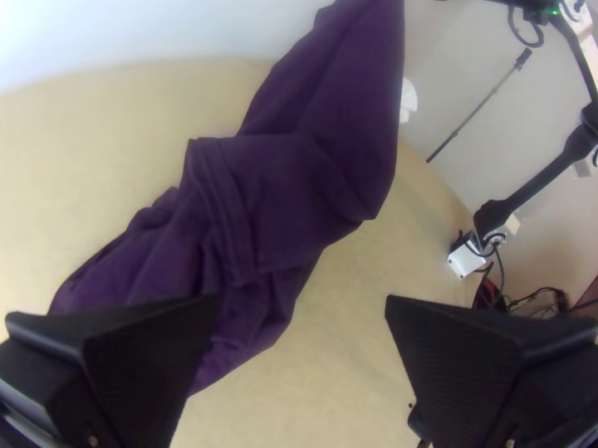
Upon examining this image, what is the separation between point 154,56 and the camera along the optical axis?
21.26 inches

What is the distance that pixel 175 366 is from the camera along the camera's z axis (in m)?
0.070

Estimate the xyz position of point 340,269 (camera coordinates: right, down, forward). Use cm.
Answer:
(5.3, 5.8, 36.1)

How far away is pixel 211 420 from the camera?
0.632 feet

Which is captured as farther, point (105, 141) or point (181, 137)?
point (181, 137)

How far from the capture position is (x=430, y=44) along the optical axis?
1093 millimetres

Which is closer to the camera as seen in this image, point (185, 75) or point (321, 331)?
point (321, 331)

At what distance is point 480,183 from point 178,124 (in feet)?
4.641

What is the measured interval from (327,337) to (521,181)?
1387 mm

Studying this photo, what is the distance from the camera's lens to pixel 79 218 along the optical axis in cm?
23.5

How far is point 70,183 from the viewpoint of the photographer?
248 millimetres

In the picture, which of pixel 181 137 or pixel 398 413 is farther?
pixel 181 137

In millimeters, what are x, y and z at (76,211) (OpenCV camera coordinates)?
(-237, -15, 238)

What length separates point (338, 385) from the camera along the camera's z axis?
0.865 feet

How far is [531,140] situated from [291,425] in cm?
148.0

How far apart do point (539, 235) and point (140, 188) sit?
1671 millimetres

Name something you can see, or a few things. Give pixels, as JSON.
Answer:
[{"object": "shirt", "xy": [280, 182]}]

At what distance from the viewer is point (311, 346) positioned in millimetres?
279
